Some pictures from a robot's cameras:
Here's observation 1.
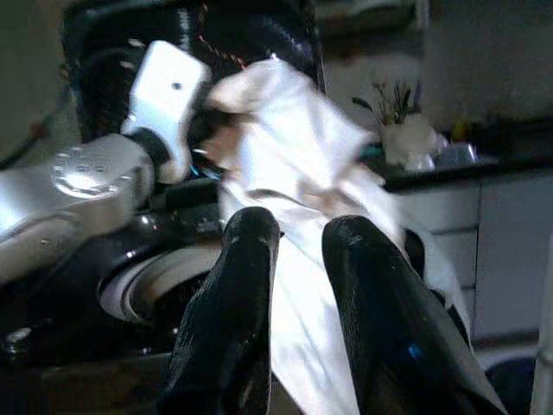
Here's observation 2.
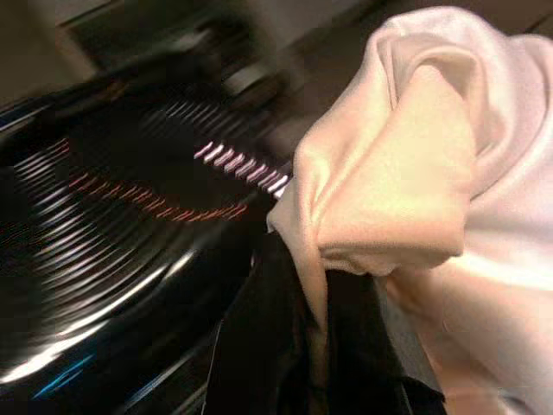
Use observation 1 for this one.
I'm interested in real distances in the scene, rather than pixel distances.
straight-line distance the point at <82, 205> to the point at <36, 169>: 3.8 cm
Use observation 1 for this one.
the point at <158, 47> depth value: 24.4 cm
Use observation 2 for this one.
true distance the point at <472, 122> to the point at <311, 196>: 4.9 cm
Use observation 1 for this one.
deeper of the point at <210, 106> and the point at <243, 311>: the point at <210, 106>
